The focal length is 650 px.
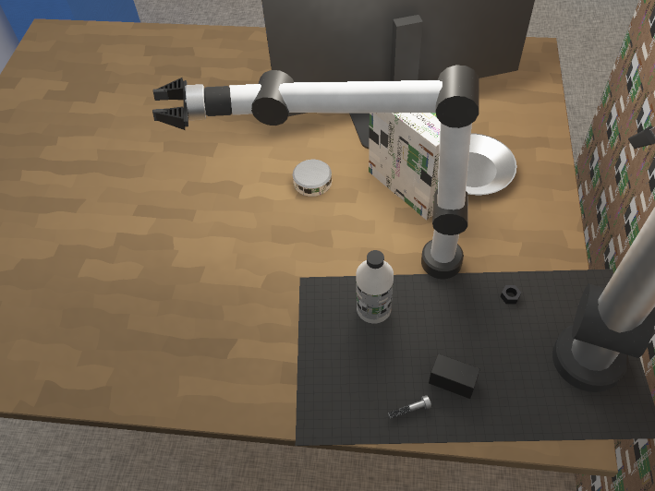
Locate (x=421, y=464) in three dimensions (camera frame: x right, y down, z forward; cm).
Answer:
(27.5, 64.1, 188.7)

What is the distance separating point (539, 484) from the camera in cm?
184.0

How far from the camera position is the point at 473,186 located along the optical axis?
1.405 metres

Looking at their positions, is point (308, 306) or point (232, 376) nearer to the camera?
point (232, 376)

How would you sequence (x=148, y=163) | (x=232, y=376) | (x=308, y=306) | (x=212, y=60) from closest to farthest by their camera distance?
1. (x=232, y=376)
2. (x=308, y=306)
3. (x=148, y=163)
4. (x=212, y=60)

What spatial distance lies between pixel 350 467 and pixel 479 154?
0.997m

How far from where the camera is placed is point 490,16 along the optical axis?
1367 millimetres

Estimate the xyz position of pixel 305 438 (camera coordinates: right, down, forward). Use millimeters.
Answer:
(-37, 328, 1098)

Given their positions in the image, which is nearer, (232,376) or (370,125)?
(232,376)

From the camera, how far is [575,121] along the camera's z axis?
2.682 metres

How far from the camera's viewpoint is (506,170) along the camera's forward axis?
1415 mm

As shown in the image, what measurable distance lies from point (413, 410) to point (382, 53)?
2.436 feet

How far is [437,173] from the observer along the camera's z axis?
1.257 metres

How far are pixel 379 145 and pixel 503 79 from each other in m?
0.469

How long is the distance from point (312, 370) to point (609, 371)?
515 mm

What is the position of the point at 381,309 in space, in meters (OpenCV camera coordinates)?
(0.098, 0.117, 1.184)

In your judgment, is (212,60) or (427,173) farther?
(212,60)

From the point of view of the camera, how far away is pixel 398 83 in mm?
969

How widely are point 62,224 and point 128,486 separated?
2.934 ft

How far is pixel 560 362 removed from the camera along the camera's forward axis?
112.5cm

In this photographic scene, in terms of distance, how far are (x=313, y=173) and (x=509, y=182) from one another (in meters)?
0.420

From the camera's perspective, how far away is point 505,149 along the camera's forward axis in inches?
56.69

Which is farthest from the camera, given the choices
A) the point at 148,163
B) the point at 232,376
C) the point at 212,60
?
the point at 212,60
